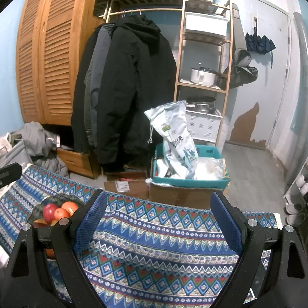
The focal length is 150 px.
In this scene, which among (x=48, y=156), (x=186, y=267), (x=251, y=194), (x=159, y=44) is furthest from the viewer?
(x=251, y=194)

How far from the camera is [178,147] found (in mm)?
636

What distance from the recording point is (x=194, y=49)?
0.807 meters

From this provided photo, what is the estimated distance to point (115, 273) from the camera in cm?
25.7

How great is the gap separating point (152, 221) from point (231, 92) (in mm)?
1022

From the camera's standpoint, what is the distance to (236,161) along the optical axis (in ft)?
4.343

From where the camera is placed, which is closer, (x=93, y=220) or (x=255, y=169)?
(x=93, y=220)

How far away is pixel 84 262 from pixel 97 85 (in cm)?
65.6

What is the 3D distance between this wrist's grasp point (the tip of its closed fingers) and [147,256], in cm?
30.0

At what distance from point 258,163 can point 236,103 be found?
27.66 inches

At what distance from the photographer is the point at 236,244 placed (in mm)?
60

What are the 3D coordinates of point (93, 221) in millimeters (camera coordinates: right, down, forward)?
(-41, 46, 86)

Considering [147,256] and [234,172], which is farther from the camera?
[234,172]

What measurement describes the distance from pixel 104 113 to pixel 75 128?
0.248m

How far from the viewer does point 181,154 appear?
64.0 cm

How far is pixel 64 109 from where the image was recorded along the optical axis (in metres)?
0.744

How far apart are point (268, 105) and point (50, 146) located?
2.144 meters

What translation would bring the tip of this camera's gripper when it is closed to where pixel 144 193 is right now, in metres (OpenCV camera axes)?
(-0.064, 0.199, 0.731)

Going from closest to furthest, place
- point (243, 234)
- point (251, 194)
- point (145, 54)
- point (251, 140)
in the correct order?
point (243, 234) < point (145, 54) < point (251, 194) < point (251, 140)

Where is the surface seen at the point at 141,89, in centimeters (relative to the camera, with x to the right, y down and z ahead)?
(-5.6, -28.3, 60.1)

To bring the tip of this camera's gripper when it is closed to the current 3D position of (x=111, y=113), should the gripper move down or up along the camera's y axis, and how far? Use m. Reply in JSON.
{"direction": "up", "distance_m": 0.205}

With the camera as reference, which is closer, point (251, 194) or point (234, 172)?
point (251, 194)

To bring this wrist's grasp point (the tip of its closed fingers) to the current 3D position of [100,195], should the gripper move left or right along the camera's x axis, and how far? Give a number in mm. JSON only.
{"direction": "left", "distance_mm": 45}

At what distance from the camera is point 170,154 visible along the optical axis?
26.01 inches

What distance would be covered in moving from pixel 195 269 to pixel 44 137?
1.046 m

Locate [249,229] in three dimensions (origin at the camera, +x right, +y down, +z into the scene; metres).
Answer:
(0.053, 0.043, 0.061)

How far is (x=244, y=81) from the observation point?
65.7cm
